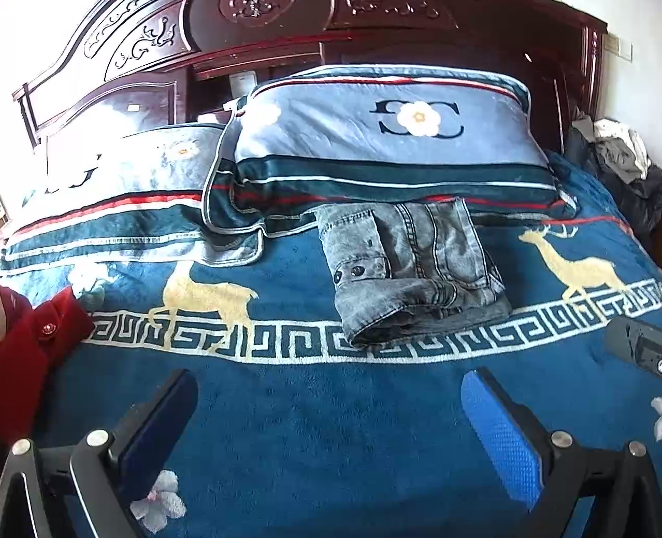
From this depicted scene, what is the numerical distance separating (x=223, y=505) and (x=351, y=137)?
583 millimetres

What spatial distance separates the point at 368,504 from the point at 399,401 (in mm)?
107

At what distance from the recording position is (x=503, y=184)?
50.8 centimetres

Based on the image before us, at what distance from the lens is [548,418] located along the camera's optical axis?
0.799 ft

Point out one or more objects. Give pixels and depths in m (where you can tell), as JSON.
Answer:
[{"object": "red garment", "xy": [12, 362]}, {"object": "blue deer-pattern blanket", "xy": [333, 439], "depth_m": 0.259}, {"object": "grey denim pants", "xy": [411, 268], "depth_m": 0.359}, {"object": "large pillow", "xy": [385, 139], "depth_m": 0.555}]

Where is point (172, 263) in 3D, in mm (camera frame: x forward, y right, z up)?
(476, -259, 11)

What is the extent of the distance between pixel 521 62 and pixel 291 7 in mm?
656

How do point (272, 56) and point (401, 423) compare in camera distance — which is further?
point (272, 56)

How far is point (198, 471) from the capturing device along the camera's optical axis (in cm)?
23.1

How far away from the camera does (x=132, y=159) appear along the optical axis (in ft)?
1.67

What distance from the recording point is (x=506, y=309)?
349mm

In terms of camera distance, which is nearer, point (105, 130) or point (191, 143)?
point (191, 143)

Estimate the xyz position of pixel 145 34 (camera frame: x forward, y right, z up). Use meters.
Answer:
(0.662, -0.573, 0.737)

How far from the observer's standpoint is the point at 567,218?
0.49 metres

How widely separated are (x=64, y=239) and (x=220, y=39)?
69.2cm

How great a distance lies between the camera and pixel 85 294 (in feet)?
1.43

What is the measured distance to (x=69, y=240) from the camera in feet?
1.60

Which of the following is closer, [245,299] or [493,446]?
[493,446]
